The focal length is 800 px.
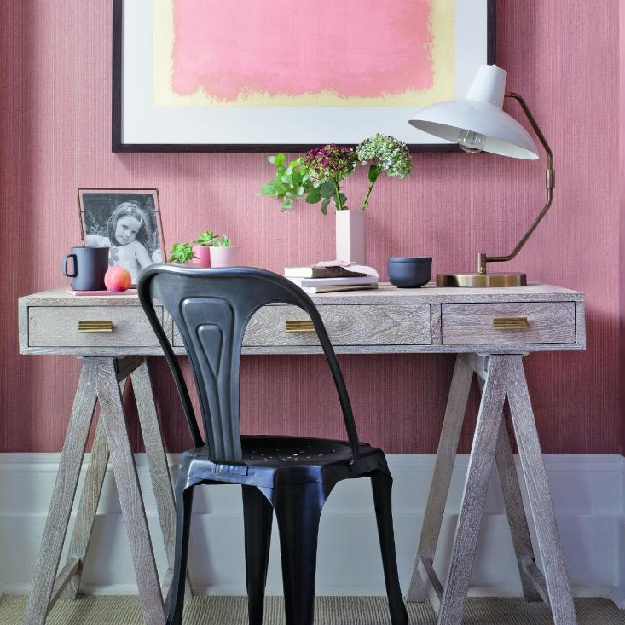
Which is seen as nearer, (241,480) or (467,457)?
(241,480)

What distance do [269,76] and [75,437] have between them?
111cm

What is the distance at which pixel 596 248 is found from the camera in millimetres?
2292

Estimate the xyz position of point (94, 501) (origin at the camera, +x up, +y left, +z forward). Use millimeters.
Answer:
(-516, 595, 2191)

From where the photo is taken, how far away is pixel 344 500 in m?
2.30

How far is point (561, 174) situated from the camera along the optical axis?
2282 mm

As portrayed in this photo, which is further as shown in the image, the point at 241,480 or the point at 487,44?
the point at 487,44

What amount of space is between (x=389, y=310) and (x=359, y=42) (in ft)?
2.85

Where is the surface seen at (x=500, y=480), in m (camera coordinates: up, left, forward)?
(-0.45, -0.50, 2.15)

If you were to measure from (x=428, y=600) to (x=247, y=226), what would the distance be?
45.4 inches

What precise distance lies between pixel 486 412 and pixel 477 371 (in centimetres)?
15

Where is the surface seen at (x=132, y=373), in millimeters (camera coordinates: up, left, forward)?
(-159, 473, 2116)

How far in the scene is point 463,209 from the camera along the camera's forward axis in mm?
2298

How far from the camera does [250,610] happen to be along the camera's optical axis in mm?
1968

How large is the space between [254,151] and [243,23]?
1.16 feet

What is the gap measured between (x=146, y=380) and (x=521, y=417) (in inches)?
37.4

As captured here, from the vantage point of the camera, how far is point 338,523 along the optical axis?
2.28 metres

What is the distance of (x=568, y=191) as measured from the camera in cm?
229

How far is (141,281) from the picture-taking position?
1591mm

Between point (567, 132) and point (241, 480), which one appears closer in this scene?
point (241, 480)

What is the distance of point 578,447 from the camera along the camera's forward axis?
2.31 m
